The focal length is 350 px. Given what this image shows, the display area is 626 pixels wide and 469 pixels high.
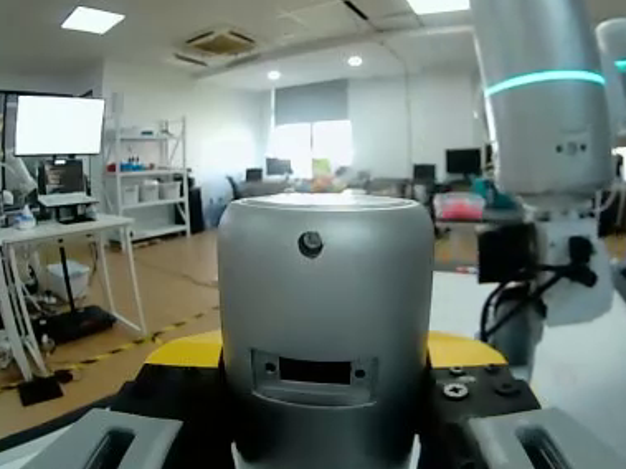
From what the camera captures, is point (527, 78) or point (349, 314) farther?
point (527, 78)

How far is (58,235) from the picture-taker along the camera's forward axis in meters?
1.380

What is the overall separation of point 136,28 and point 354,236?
13.925ft

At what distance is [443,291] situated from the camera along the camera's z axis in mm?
642

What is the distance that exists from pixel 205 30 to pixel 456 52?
3230 millimetres

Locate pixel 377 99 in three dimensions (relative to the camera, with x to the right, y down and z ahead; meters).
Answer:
(0.991, -2.064, 5.051)

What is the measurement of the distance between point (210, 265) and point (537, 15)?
371.5 cm

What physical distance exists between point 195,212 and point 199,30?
8.958 feet

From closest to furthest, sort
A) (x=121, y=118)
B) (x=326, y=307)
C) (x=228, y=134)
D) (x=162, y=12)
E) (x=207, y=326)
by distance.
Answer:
(x=326, y=307)
(x=207, y=326)
(x=162, y=12)
(x=121, y=118)
(x=228, y=134)

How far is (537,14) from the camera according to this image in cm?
15.6

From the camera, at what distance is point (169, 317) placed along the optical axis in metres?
2.299

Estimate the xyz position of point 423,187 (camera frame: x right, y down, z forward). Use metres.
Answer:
(1.537, -0.633, 4.668)

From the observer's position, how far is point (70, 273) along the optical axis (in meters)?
2.293

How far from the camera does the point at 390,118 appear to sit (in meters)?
5.037

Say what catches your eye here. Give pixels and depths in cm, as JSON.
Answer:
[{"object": "probe", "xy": [324, 322], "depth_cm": 7.0}]

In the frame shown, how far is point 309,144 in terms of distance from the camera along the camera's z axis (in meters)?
5.564

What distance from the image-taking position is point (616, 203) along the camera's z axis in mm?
3418

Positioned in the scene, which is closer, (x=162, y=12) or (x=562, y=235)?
(x=562, y=235)
